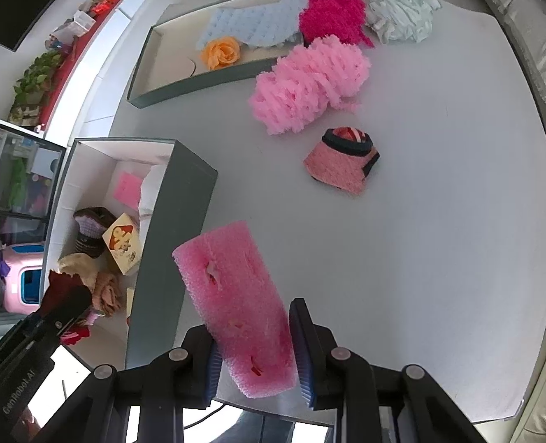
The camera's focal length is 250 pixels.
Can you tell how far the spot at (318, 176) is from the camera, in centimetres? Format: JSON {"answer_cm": 25.7}
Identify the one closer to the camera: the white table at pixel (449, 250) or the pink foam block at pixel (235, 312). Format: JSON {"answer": "pink foam block"}
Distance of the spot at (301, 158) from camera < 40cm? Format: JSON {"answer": true}
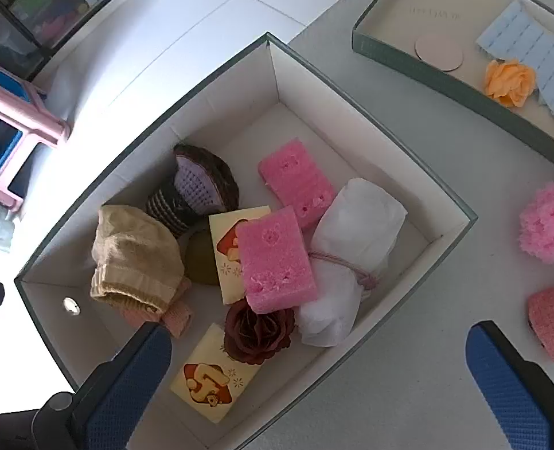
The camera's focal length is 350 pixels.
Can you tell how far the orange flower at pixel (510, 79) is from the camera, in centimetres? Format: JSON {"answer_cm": 26.7}
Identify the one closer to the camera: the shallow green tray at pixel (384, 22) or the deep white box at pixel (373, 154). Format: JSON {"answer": "deep white box"}
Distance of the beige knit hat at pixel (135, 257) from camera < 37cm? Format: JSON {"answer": true}
